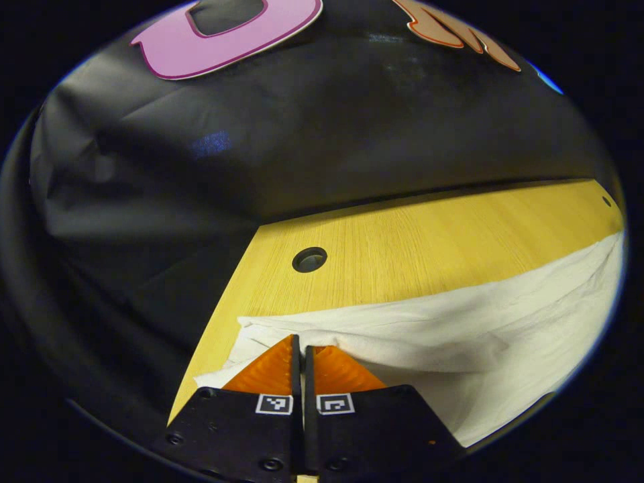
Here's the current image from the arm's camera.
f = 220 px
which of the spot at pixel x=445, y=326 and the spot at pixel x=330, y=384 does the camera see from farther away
the spot at pixel x=445, y=326
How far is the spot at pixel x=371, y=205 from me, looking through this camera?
14.9 inches
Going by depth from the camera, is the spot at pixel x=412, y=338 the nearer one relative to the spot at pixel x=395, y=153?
yes
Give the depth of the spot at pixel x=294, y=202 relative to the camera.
15.1 inches
